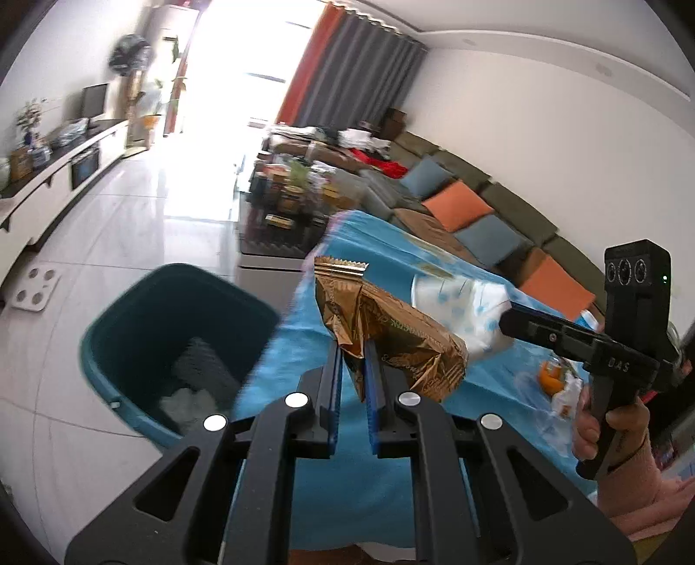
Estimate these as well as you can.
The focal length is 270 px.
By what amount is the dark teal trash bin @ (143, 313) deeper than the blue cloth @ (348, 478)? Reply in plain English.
8.3 centimeters behind.
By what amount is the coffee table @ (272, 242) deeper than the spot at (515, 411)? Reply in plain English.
67.5 centimeters behind.
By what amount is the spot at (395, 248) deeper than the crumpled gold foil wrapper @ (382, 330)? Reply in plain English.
27.2 centimeters behind.
